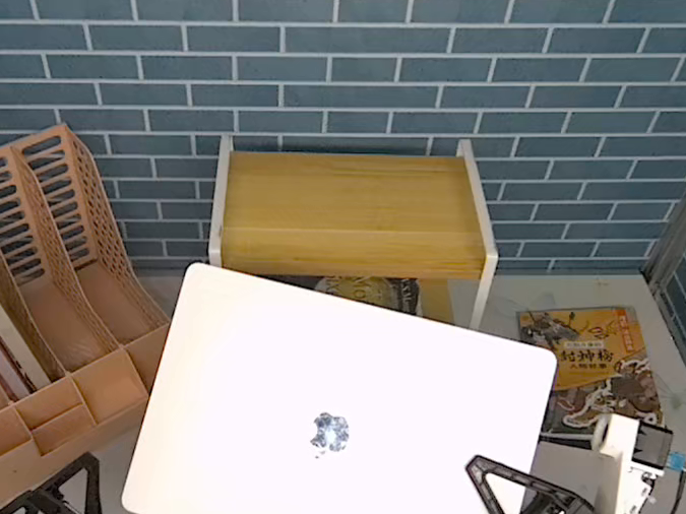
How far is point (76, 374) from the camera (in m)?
0.98
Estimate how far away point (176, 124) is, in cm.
105.4
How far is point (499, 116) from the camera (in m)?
1.05
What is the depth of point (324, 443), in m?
0.59
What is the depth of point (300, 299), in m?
0.61
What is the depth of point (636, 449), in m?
0.55
